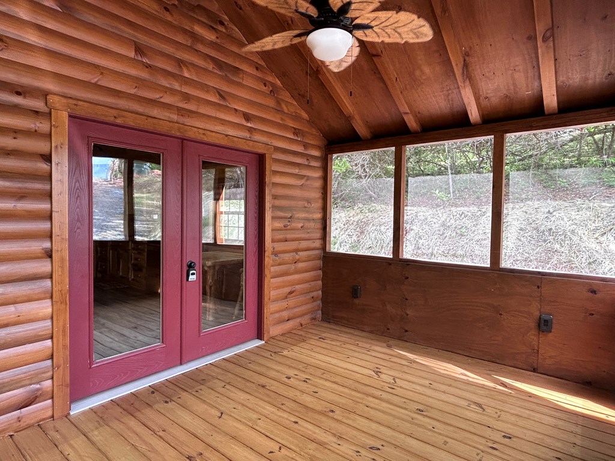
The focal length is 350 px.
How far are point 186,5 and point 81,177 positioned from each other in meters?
1.82

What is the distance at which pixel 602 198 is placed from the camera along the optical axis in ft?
10.1

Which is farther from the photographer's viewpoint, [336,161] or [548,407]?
[336,161]

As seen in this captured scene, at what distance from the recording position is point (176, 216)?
321 cm

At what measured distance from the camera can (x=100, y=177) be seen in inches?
107

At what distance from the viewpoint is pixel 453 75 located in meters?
3.31

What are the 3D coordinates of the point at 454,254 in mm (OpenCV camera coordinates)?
(1660, 275, 3914)

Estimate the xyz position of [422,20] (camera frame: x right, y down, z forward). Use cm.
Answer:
(65, -118, 195)

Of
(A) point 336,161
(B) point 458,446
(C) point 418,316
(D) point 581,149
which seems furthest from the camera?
(A) point 336,161

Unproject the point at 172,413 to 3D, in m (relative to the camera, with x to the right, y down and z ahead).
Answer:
(-0.99, 1.34, 2.54)

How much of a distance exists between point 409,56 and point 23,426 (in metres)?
4.19

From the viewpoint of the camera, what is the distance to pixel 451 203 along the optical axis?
388 cm

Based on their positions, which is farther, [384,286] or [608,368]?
[384,286]

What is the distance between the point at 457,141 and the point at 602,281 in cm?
190

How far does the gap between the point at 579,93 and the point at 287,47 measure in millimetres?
2776

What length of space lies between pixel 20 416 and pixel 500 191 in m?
4.38

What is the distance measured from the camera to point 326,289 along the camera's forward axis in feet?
16.1

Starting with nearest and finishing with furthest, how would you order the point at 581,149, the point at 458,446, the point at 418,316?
the point at 458,446 → the point at 581,149 → the point at 418,316

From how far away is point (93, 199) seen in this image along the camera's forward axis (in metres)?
2.68

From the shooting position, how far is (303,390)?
2934 mm

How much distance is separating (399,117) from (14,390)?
4.20 m

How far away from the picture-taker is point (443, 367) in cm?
346

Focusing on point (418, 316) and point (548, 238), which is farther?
point (418, 316)
